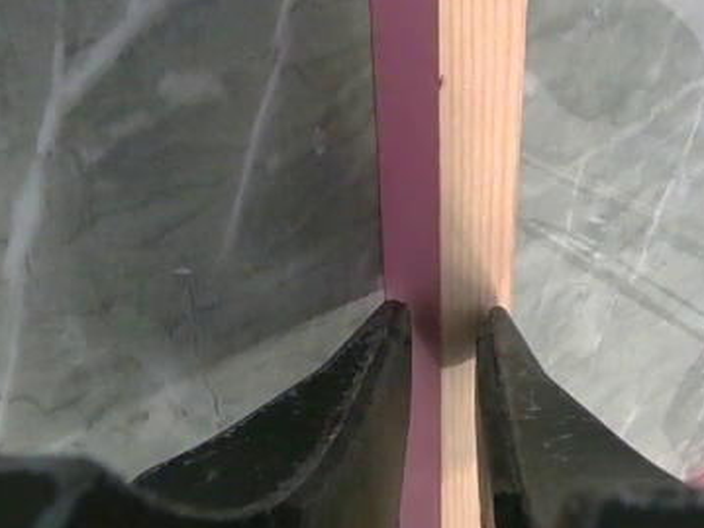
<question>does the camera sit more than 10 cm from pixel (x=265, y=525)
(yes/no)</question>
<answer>No</answer>
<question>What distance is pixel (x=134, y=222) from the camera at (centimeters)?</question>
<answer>~13.1 cm</answer>
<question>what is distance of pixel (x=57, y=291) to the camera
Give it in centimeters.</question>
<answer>~13.1 cm</answer>
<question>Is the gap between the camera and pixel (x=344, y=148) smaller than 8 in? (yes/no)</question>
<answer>Yes</answer>
